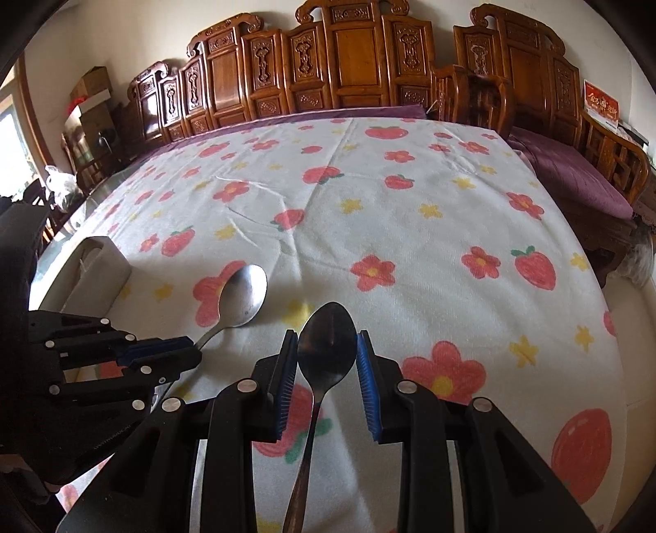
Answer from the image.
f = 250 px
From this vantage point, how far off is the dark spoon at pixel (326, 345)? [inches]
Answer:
4.5 inches
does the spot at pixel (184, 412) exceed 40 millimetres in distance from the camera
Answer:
yes
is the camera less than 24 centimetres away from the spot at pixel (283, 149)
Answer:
no
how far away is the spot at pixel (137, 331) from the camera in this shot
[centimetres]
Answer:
18.7 centimetres
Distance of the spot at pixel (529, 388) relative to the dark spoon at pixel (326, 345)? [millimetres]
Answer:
138 millimetres
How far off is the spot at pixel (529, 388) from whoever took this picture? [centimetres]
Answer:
11.2 centimetres
